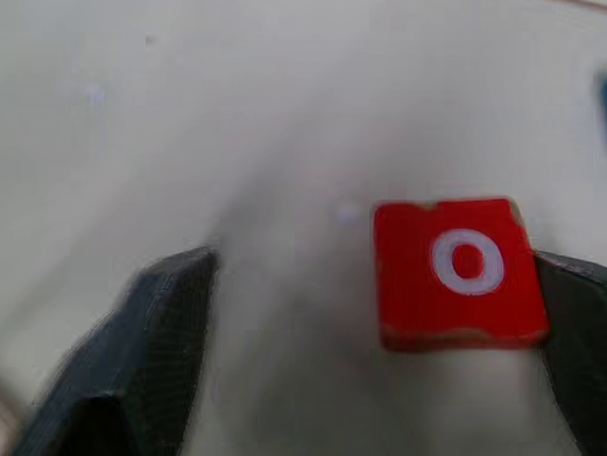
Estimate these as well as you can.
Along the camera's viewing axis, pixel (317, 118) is 12.4 cm out.
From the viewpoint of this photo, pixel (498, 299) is 8.9 cm away.
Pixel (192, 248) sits 10.7 cm from the camera.
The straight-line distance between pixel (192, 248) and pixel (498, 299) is 6.6 cm.
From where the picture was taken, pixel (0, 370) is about 9.4 cm away.
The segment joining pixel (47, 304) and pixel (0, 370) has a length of 1.6 cm.
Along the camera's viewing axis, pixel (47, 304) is 10.2 cm out.
